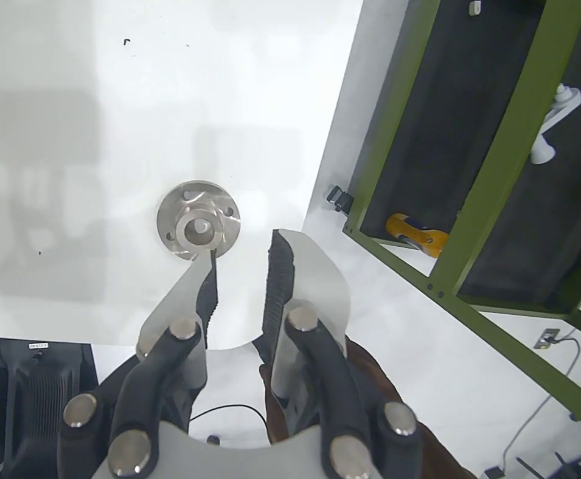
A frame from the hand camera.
Estimate how far pixel (239, 100) lies from pixel (522, 3) in the physical scene. (Unit: millimetres) Number only. 970
Estimate how far pixel (351, 118) lies from pixel (240, 51) in the physical scene. (Unit: millimetres) Number only. 739
Estimate how far pixel (21, 200) lies from pixel (165, 367) in the physical scene. (Unit: millimetres) Number only. 176
Guess how far pixel (21, 200) is from the lens. (Unit: millimetres) Number only. 161
Work out how far pixel (240, 51) is from the camera's viewpoint. (Unit: millimetres) Number only. 170
which of pixel (522, 3) and pixel (165, 367) does the camera see from farther away pixel (522, 3)
